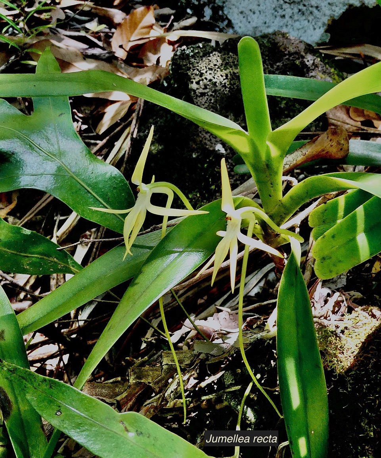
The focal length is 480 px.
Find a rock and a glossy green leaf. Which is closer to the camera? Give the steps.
Rock: pixel (223, 98), depth ≈ 28.0 cm
Glossy green leaf: pixel (161, 274), depth ≈ 18.0 cm
Depths: 18.0 < 28.0
Closer: glossy green leaf
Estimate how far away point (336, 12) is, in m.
0.316
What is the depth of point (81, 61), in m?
0.342
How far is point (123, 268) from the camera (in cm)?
20.5
